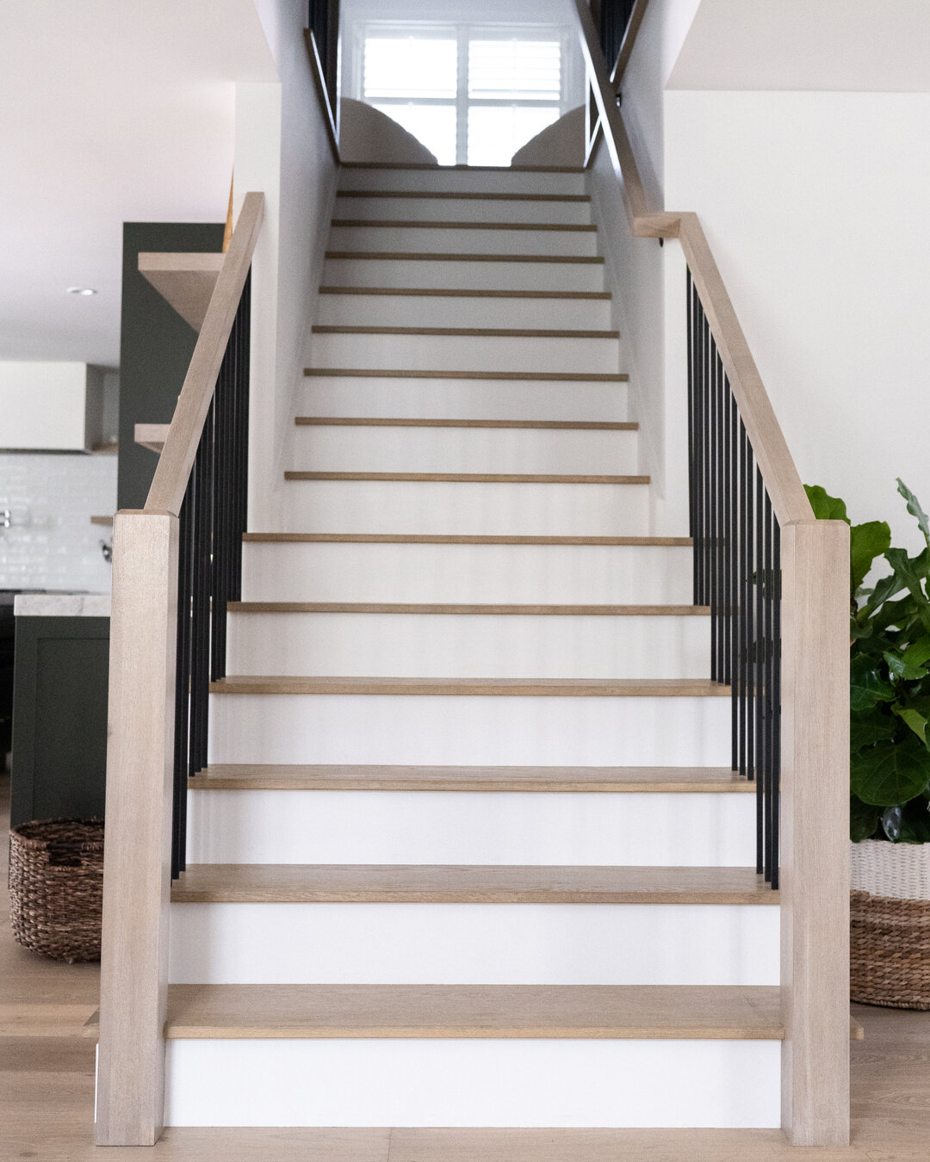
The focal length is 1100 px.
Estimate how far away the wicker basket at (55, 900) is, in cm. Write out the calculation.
Edges: (55, 820), (55, 959)
Physical span ≈ 35.4 cm
Span in the image = 959 − 820 = 139 px
Depth = focal length × physical span / span in the image = 1100 × 35.4 / 139 = 280.1 cm
